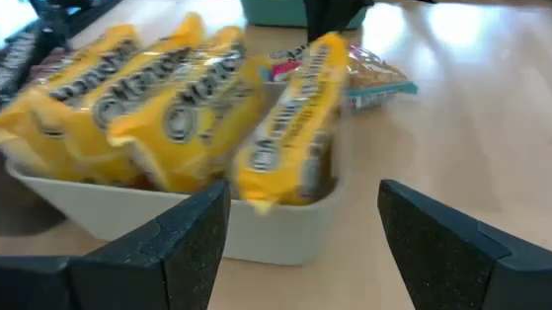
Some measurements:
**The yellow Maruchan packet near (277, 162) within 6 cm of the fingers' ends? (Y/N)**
Y

